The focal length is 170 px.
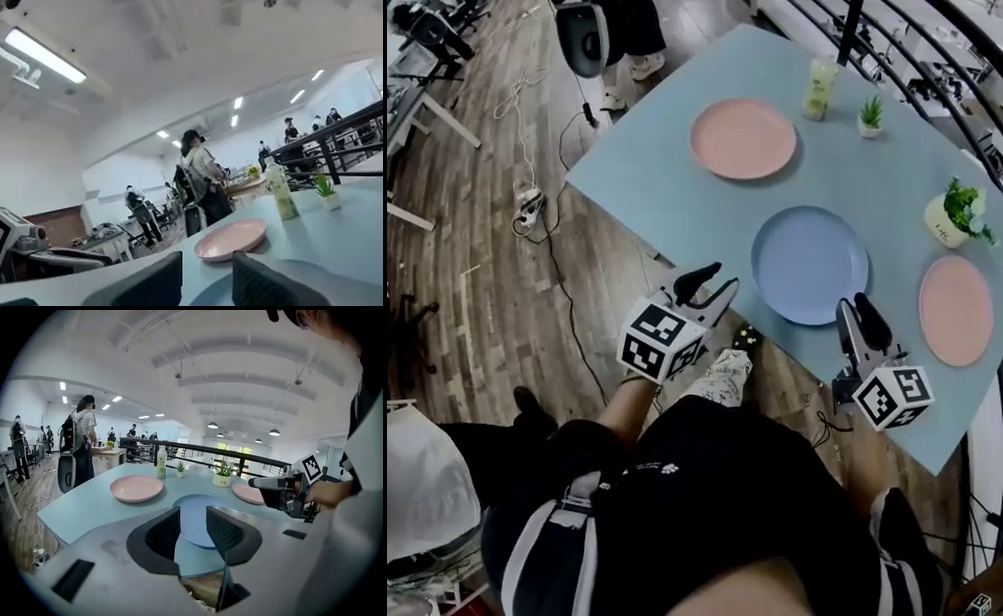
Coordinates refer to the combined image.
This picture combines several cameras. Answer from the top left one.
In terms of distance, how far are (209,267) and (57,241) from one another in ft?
10.327

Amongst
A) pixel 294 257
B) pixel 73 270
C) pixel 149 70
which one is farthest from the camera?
pixel 149 70

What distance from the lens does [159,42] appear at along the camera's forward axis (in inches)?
104.04

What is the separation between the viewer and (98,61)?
2480 mm

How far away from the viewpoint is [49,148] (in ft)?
9.009

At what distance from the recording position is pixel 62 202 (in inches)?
102.47

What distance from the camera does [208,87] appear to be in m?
2.959

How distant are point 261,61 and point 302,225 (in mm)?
3221

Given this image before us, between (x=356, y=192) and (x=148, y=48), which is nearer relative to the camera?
(x=356, y=192)

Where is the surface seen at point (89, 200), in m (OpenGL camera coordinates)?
(-2.053, -0.921, -3.121)

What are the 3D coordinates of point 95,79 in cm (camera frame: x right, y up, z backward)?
(-161.6, 124.9, -261.9)

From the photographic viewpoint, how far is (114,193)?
3928mm

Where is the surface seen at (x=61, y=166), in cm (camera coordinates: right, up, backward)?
(-245.1, -21.9, -287.0)

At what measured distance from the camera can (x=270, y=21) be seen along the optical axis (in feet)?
9.222

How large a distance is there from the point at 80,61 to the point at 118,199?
3.074m

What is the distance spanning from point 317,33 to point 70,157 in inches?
222.35

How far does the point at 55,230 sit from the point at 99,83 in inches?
101.86

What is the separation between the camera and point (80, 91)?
280.7 cm

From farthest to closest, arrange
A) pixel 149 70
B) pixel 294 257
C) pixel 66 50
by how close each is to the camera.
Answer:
pixel 149 70 > pixel 66 50 > pixel 294 257

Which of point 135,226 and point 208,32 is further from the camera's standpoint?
point 135,226

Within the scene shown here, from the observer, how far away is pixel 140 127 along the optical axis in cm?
310.4

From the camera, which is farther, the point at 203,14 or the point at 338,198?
the point at 203,14

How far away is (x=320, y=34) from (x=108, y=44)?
12.980 ft
